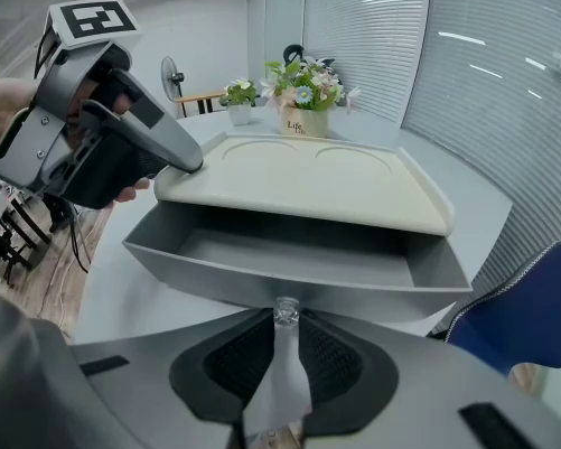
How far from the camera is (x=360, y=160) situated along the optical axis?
0.16 meters

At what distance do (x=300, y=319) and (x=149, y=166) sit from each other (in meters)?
0.19

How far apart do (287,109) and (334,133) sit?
16.7cm

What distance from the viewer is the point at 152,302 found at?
0.13 m

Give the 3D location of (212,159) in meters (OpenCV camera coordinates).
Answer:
(-0.071, -0.068, 0.165)

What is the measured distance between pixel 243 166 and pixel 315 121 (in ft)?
0.99

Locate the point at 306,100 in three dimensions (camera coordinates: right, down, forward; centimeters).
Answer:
(5.1, -25.3, 29.8)

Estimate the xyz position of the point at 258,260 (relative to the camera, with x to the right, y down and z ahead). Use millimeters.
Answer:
(-21, 33, 154)

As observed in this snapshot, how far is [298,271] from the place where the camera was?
145 millimetres

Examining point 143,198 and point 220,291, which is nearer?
point 220,291

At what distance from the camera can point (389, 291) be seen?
0.09 m

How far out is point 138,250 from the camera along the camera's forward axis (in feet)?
0.37

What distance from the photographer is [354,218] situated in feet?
0.35

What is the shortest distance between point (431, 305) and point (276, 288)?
123 millimetres

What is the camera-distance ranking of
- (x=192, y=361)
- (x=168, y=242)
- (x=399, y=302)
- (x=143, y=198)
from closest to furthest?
1. (x=192, y=361)
2. (x=399, y=302)
3. (x=168, y=242)
4. (x=143, y=198)

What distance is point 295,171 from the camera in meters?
0.14

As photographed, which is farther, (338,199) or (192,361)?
(338,199)

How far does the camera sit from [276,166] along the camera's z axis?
15.2 cm

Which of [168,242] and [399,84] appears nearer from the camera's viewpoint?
[168,242]

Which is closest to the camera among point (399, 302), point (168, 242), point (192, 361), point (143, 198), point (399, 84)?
point (192, 361)

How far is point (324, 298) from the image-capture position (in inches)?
4.12

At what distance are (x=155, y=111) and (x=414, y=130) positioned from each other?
919mm

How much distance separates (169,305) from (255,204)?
12.0 centimetres
